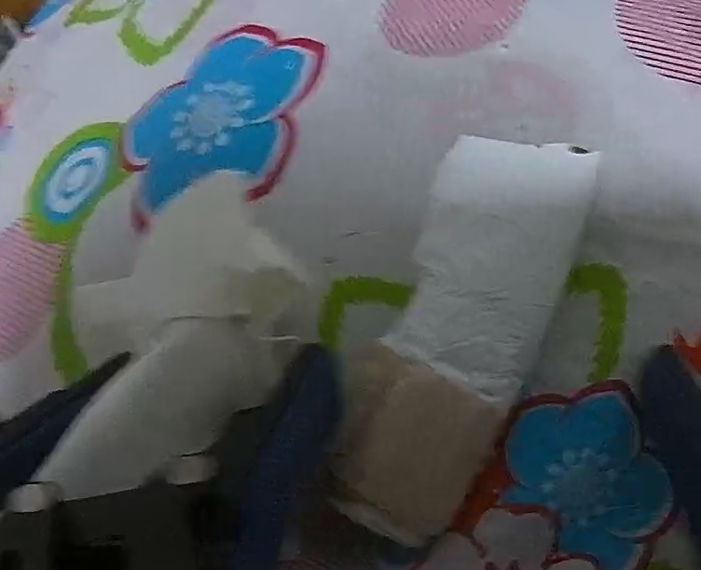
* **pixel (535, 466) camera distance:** 4.5 inches
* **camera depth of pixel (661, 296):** 4.7 inches
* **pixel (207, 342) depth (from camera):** 4.6 inches
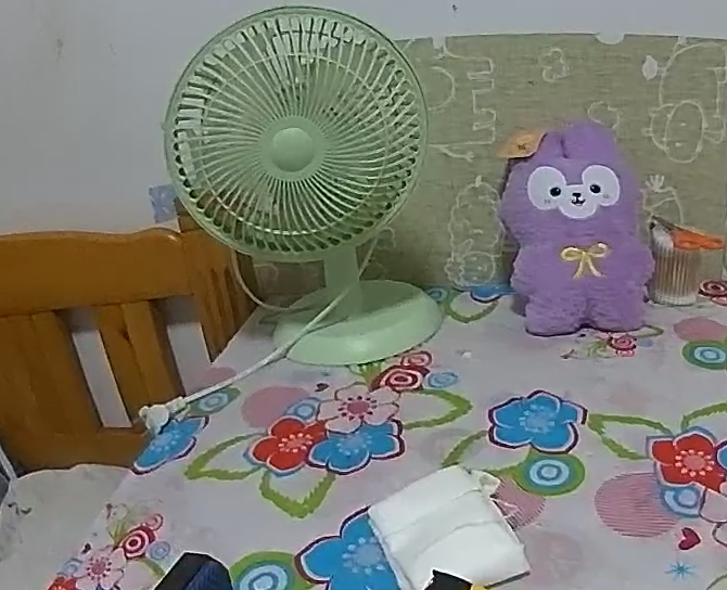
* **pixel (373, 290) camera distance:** 28.7 inches
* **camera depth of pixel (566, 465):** 16.9 inches
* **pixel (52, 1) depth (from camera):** 28.8 inches
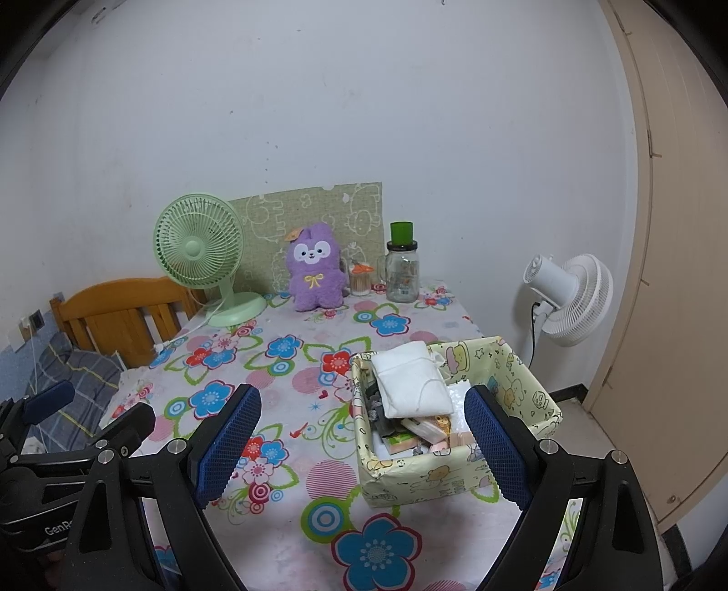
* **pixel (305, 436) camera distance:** 13.1 inches
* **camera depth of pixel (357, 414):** 9.5 inches
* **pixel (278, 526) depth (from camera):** 8.6 inches
